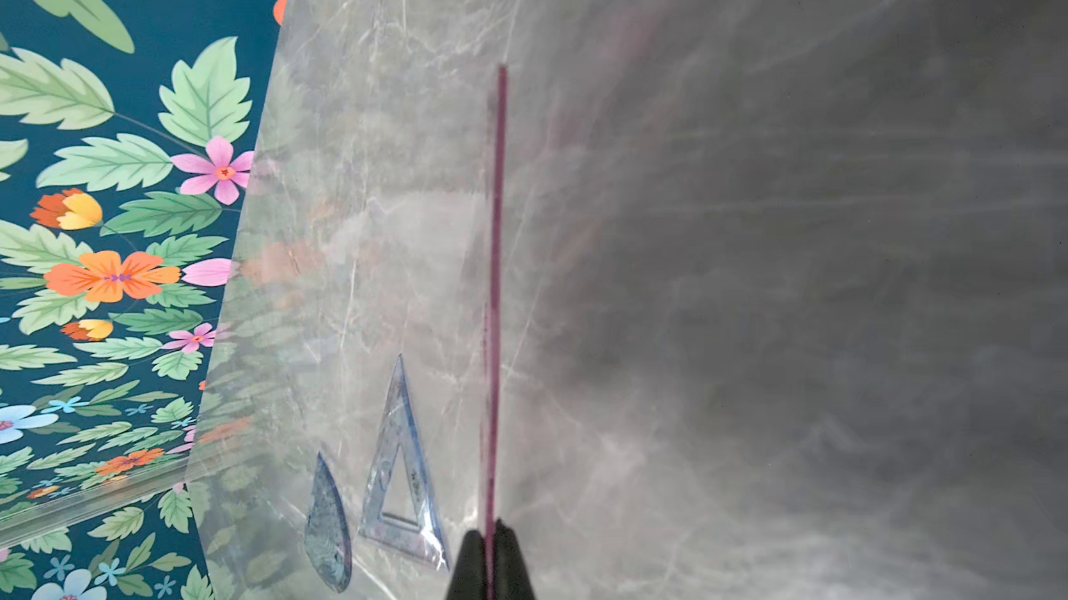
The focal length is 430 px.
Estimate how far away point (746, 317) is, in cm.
8.8
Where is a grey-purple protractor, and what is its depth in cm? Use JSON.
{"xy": [328, 542], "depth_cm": 28.5}
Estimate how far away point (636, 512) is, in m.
0.11
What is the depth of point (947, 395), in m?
0.07
